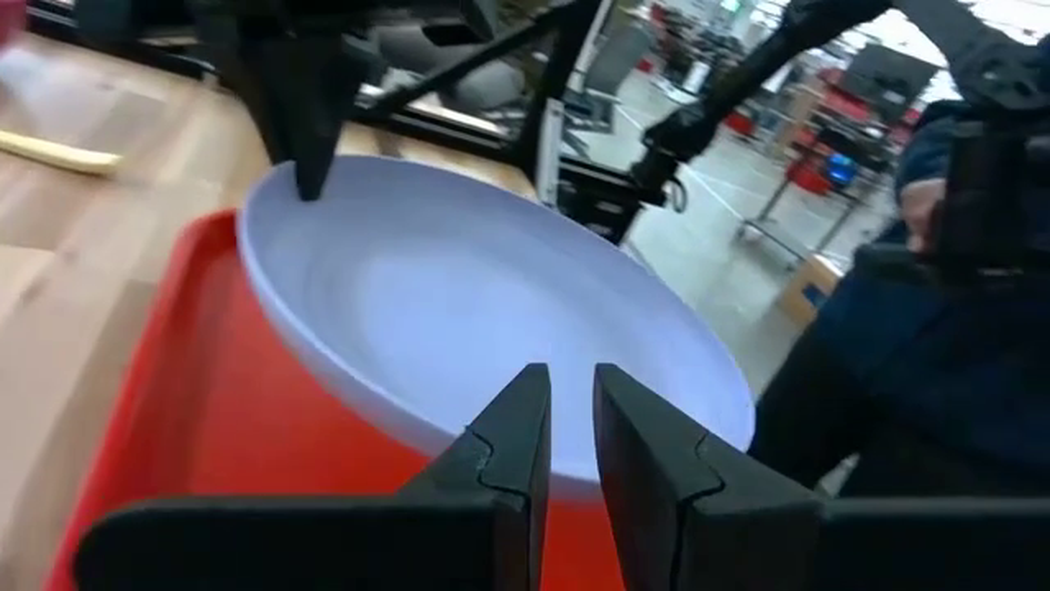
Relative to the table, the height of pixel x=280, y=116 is 0.160 m.
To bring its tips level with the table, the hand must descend 0.199 m.
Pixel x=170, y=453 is 0.000 m above the table.
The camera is 0.266 m above the table.
